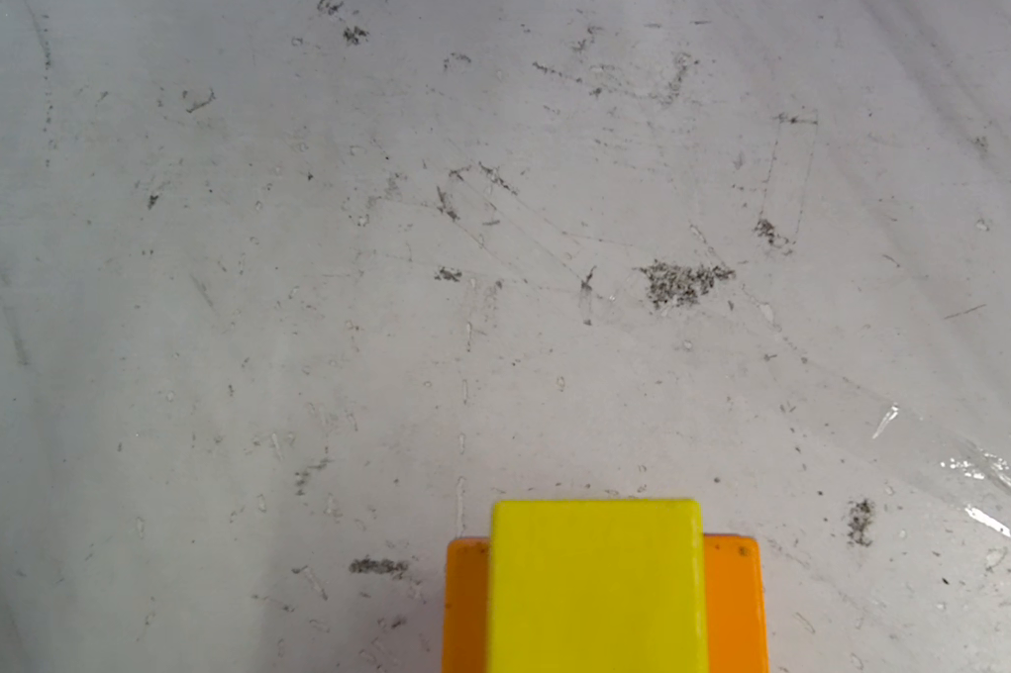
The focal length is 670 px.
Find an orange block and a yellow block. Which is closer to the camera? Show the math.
Orange block: at (733, 562), depth ≈ 12.3 cm
Yellow block: at (594, 612), depth ≈ 9.0 cm
Depths: 9.0 < 12.3
Closer to the camera: yellow block
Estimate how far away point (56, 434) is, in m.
0.189
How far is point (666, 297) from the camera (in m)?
0.205
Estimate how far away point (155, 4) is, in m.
0.234
